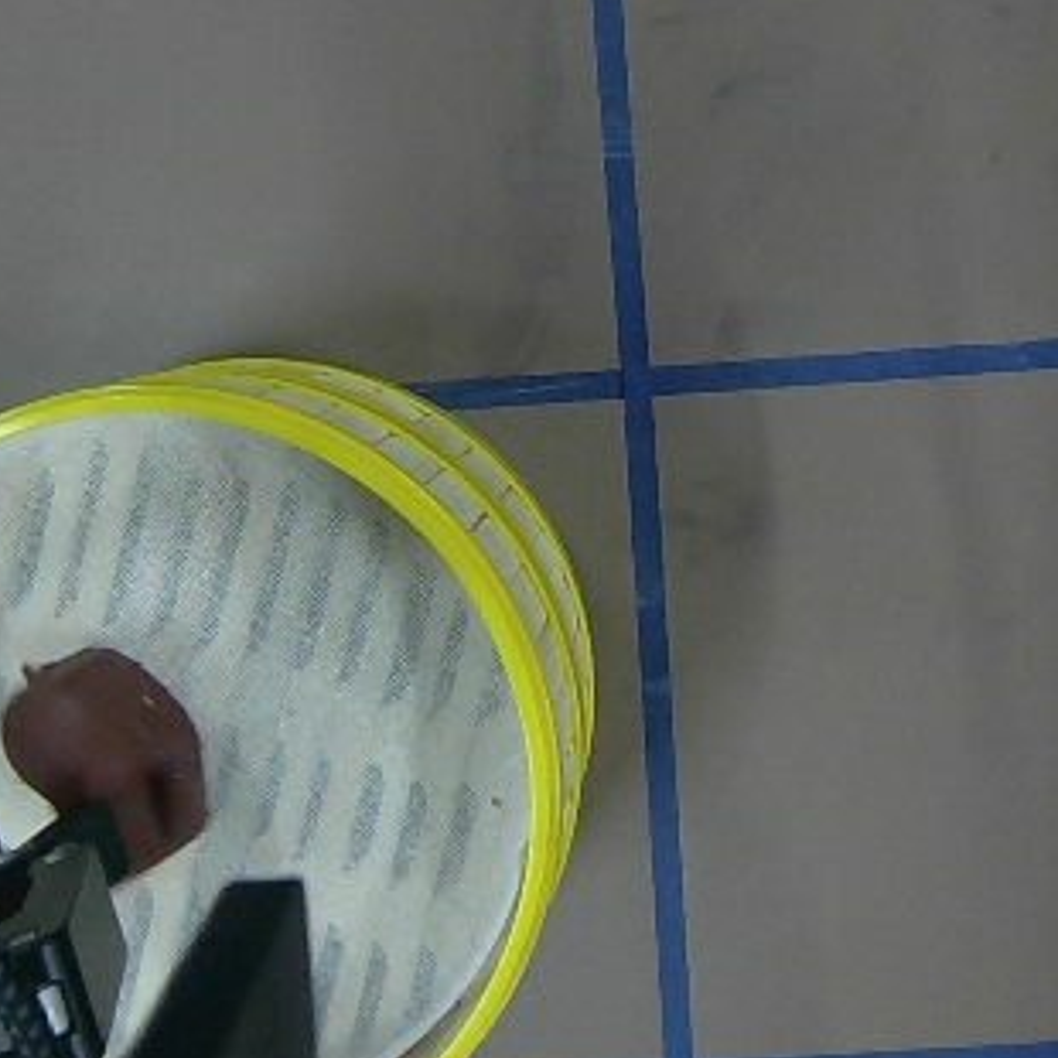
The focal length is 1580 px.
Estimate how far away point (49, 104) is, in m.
0.533
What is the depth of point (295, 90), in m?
0.530
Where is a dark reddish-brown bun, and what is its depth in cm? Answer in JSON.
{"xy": [114, 745], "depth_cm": 41.8}
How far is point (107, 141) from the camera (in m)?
0.533
